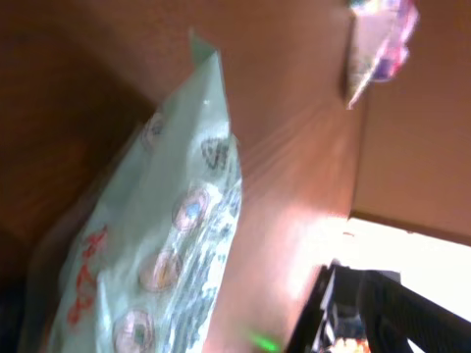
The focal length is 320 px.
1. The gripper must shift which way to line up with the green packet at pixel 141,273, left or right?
Left, I think.
